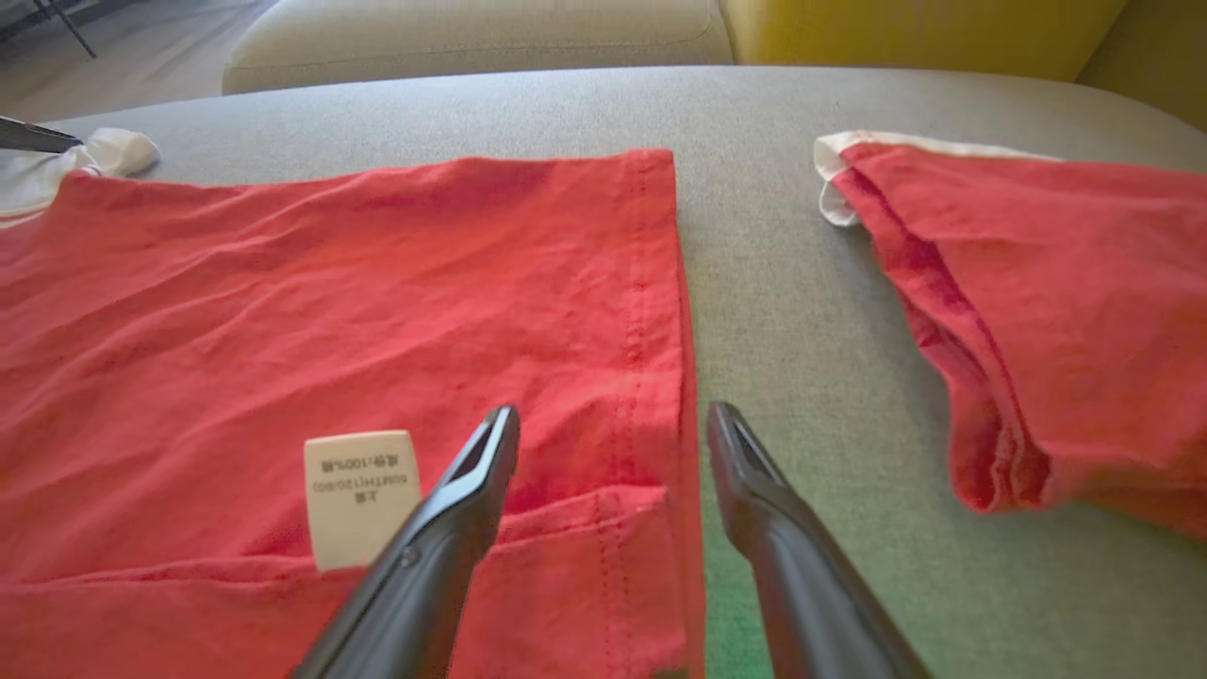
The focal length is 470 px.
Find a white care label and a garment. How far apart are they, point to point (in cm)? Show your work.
White care label: pixel (362, 472), depth ≈ 10.9 cm
Garment: pixel (1041, 253), depth ≈ 12.6 cm
Offset across the image ≈ 18.6 cm
Depth offset = 12.6 − 10.9 = 1.7 cm
Straight-line distance = √(offset across the image² + depth offset²) = √(18.6² + 1.7²) = 18.7 cm
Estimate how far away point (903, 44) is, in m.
0.41
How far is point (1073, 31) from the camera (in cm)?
38.4
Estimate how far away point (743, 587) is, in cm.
11.8
